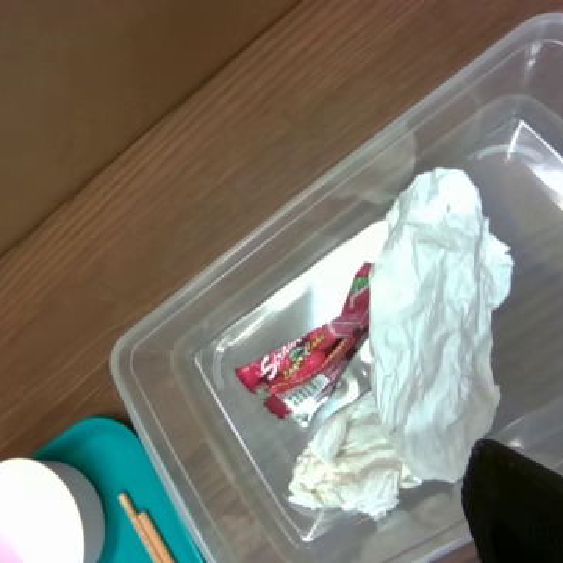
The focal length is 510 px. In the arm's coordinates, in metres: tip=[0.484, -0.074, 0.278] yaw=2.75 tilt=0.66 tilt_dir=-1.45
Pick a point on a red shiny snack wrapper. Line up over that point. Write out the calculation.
Red shiny snack wrapper: pixel (315, 357)
Going straight down, the gripper lands at: (364, 380)
Offset right in the picture ≈ -0.027 m
Offset up in the picture ≈ 0.017 m
Picture right, in the arm's axes = (cos(yaw), sin(yaw)) = (cos(2.75), sin(2.75)) = (-0.924, 0.382)
Picture up, in the arm's axes = (-sin(yaw), cos(yaw)) = (-0.382, -0.924)
Move = offset right × picture right + offset up × picture up = -0.027 × (-0.924, 0.382) + 0.017 × (-0.382, -0.924) = (0.018, -0.026) m
Goal = tip + move = (0.484, -0.074) + (0.018, -0.026) = (0.502, -0.100) m
Distance to move = √(0.018² + (-0.026)²) = 0.032 m
Lined up before the move (within 0.02 m)? 0.032 ≥ 0.02, so no
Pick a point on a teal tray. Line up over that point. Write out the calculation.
Teal tray: pixel (100, 448)
Going straight down, the gripper lands at: (364, 380)
Offset right in the picture ≈ -0.218 m
Offset up in the picture ≈ -0.062 m
Picture right, in the arm's axes = (cos(yaw), sin(yaw)) = (cos(2.75), sin(2.75)) = (-0.924, 0.382)
Picture up, in the arm's axes = (-sin(yaw), cos(yaw)) = (-0.382, -0.924)
Move = offset right × picture right + offset up × picture up = -0.218 × (-0.924, 0.382) + (-0.062) × (-0.382, -0.924) = (0.225, -0.026) m
Goal = tip + move = (0.484, -0.074) + (0.225, -0.026) = (0.709, -0.100) m
Distance to move = √(0.225² + (-0.026)²) = 0.226 m
Lined up before the move (within 0.02 m)? 0.226 ≥ 0.02, so no
